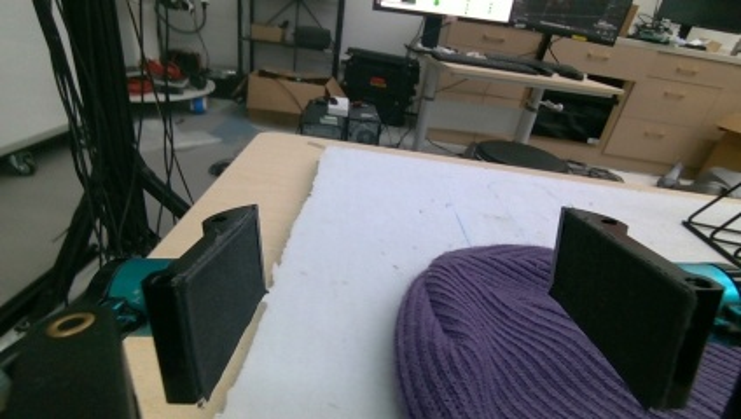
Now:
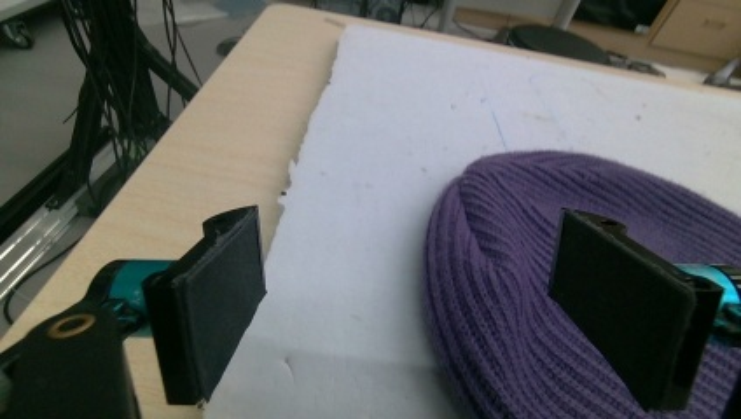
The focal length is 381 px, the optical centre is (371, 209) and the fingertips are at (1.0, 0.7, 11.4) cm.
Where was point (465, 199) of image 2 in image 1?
[430, 289]
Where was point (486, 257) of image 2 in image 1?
[448, 337]
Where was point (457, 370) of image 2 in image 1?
out of view
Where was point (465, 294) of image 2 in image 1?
[430, 372]
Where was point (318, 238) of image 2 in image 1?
[298, 331]
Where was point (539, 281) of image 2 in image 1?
[500, 360]
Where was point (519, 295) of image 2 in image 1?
[481, 372]
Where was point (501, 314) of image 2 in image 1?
[464, 389]
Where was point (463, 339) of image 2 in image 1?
[430, 415]
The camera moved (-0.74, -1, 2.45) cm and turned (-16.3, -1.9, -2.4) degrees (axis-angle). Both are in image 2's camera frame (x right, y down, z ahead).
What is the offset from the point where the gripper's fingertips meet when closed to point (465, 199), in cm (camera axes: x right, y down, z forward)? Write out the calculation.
In image 1: (430, 289)
Lens distortion: small
With the camera's turn undone = (430, 289) rotated by (16.3, 1.9, 2.4) degrees = (441, 182)
Disparity in x = 441 − 465 = -24 px
Pixels from centre = 441 − 371 = 70 px
Depth = (focal length × move right − pixels from centre × move ahead) ÷ disparity = (381 × (-0.74) − 70 × 2.45) ÷ (-24) = (-281.94 − 171.5) ÷ (-24) = -453.44 ÷ (-24) = 18.9 cm
Right of the camera = (x − centre x) × depth ÷ focal length = (465 − 371) × 18.9 ÷ 381 = 4.7 cm
Down from the camera = (y − centre y) × depth ÷ focal length = (199 − 209) × 18.9 ÷ 381 = -0.5 cm
From the fingertips = (right, down, depth) − fingertips = (4.7, -0.5, 18.9) − (1.0, 0.7, 11.4) = (3.7, -1.2, 7.5) cm
Between the fingers? no
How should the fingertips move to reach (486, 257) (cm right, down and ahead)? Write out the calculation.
In image 1: (448, 337)
Lens distortion: small
With the camera's turn undone = (448, 337) rotated by (16.3, 1.9, 2.4) degrees = (454, 228)
Disparity in x = 454 − 486 = -32 px
Pixels from centre = 454 − 371 = 83 px
Depth = (focal length × move right − pixels from centre × move ahead) ÷ disparity = (381 × (-0.74) − 83 × 2.45) ÷ (-32) = (-281.94 − 203.35) ÷ (-32) = -485.29 ÷ (-32) = 15.2 cm
Right of the camera = (x − centre x) × depth ÷ focal length = (486 − 371) × 15.2 ÷ 381 = 4.6 cm
Down from the camera = (y − centre y) × depth ÷ focal length = (257 − 209) × 15.2 ÷ 381 = 1.9 cm
From the fingertips = (right, down, depth) − fingertips = (4.6, 1.9, 15.2) − (1.0, 0.7, 11.4) = (3.6, 1.2, 3.8) cm
Between the fingers? no
